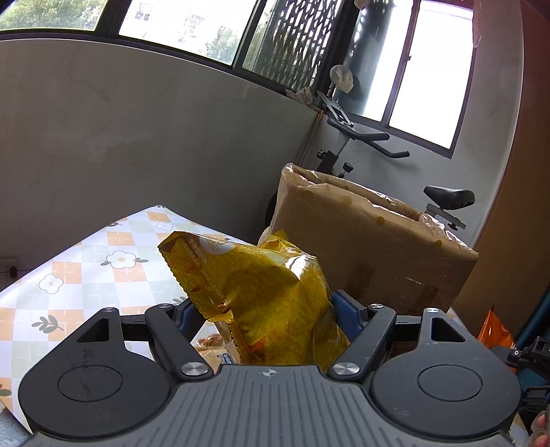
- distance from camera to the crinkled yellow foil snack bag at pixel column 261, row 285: 111 millimeters
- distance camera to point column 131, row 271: 368 millimeters
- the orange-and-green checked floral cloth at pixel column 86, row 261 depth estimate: 342 millimeters
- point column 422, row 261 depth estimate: 276 millimeters
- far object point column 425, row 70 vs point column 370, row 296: point column 425, row 70
